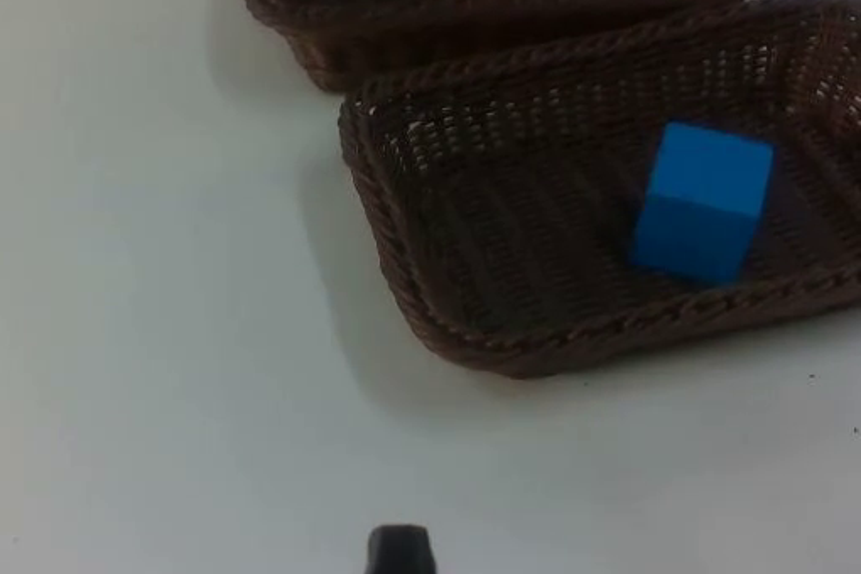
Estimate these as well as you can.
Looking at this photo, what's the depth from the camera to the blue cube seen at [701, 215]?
It's about 46.8 cm away.
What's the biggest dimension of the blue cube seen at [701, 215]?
That's around 6.8 cm.
